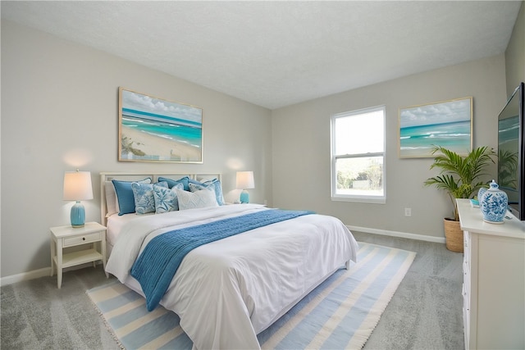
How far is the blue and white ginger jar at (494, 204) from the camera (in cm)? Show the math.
Opposite edges: (493, 179), (493, 223)
Actual size ≈ 24.9 cm
Size in pixels = 223 − 179 = 44 px
Focal length ≈ 230 px
Depth = focal length × actual size / size in pixels = 230 × 24.9 / 44 = 130.2 cm
